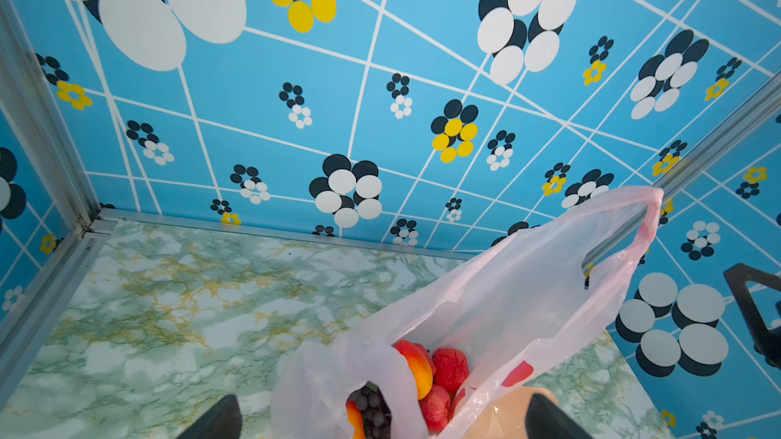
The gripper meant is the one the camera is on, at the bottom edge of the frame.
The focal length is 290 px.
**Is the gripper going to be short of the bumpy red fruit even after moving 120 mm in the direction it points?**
Yes

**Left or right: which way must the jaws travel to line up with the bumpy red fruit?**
Right

